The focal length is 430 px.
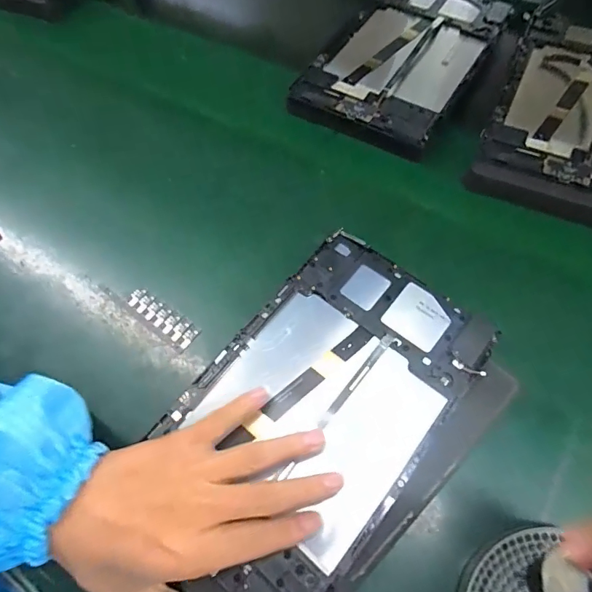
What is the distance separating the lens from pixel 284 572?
0.25 metres

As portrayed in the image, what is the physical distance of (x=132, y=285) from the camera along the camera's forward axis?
0.76 metres

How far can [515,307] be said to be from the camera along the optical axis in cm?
34.1

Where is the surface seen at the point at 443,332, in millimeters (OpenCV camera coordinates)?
(107, 26, 308)

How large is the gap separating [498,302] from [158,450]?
0.27 metres

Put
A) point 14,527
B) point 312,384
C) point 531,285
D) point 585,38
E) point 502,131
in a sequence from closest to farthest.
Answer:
1. point 14,527
2. point 312,384
3. point 531,285
4. point 502,131
5. point 585,38

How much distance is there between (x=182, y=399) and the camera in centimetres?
29.8

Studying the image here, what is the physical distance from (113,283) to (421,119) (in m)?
0.58

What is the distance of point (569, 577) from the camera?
0.18 m

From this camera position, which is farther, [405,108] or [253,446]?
[405,108]

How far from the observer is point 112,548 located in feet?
0.73

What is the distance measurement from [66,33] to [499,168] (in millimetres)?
572

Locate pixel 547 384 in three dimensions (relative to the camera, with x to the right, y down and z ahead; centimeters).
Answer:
(18.4, 6.5, 31.3)

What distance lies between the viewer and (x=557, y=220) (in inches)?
14.03

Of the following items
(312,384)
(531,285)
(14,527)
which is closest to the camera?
(14,527)

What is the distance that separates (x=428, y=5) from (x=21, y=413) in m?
0.54

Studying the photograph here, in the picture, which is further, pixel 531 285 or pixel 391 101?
pixel 391 101

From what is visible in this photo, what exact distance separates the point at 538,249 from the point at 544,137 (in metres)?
0.11

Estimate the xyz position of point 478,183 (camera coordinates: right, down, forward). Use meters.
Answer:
(0.160, -0.099, 0.372)

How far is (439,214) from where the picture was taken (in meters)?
0.37

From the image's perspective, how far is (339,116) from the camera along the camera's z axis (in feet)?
1.33

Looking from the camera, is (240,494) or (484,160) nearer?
(240,494)

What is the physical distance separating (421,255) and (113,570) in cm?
30.1
